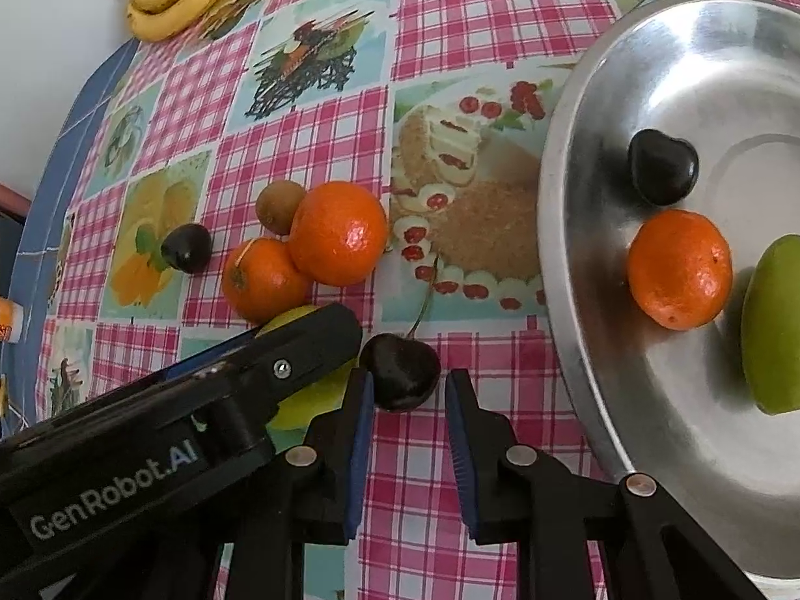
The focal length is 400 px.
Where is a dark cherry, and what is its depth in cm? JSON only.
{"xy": [399, 367], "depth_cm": 12.7}
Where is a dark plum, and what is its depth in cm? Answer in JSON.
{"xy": [663, 175], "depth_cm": 11.1}
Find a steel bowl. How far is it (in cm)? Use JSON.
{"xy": [601, 78], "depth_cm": 11.6}
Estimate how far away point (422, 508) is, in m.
0.13
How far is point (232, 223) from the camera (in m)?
0.21
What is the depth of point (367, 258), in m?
0.14
